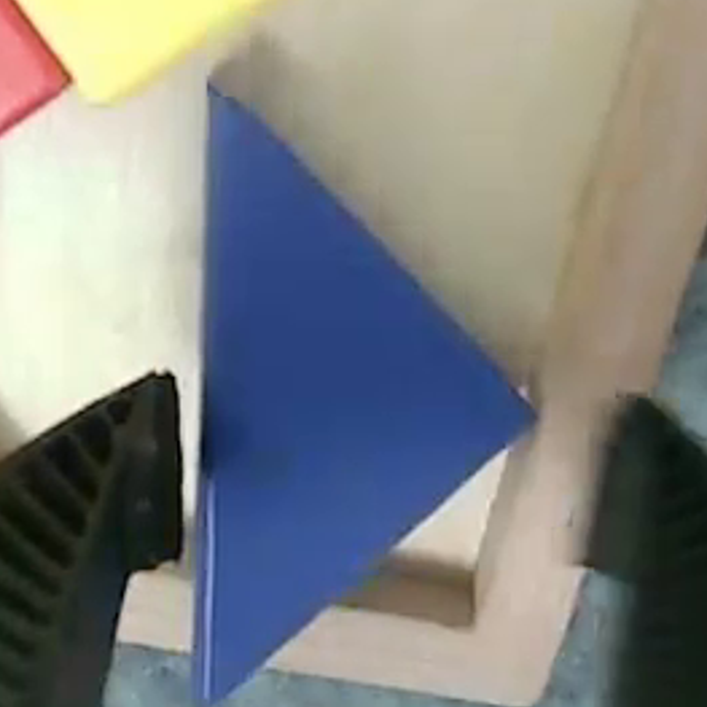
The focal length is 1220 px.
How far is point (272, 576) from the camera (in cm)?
12.9
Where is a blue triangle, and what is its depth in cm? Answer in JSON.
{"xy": [353, 407], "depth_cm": 12.4}
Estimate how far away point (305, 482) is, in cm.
12.6
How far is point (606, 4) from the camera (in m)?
0.119
